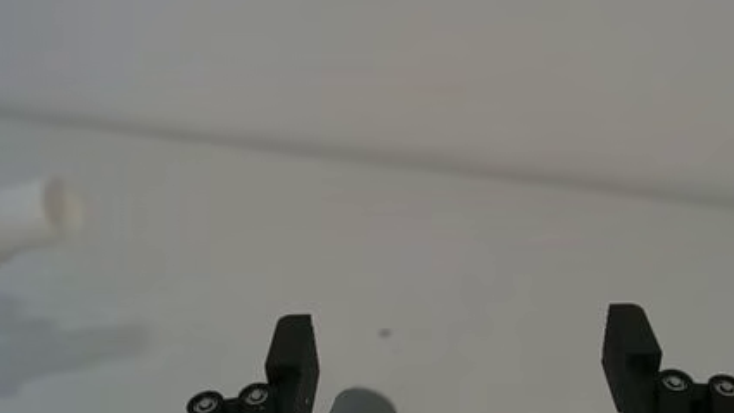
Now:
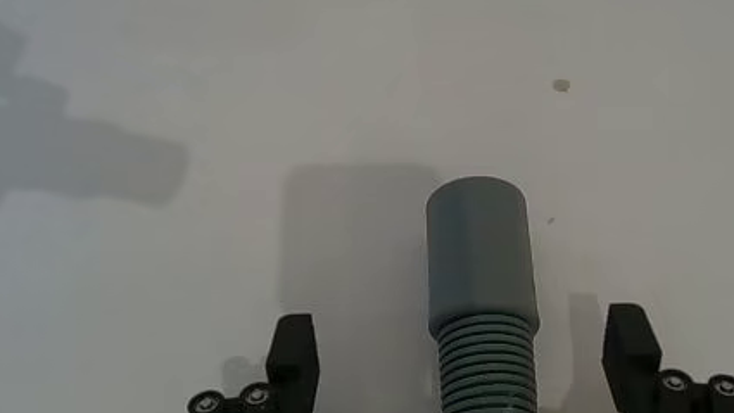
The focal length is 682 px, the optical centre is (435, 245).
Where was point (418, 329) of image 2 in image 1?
out of view
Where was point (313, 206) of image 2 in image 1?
out of view
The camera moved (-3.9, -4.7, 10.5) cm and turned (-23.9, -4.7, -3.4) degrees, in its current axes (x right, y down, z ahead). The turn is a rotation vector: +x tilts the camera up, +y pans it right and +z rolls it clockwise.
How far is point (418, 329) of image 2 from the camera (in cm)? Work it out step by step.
Same point in image 1: out of view, so can't triangulate
Depth by eye ≈ 19.7 cm
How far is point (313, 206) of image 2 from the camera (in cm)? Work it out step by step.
Same point in image 1: out of view, so can't triangulate
Depth by eye ≈ 21.0 cm
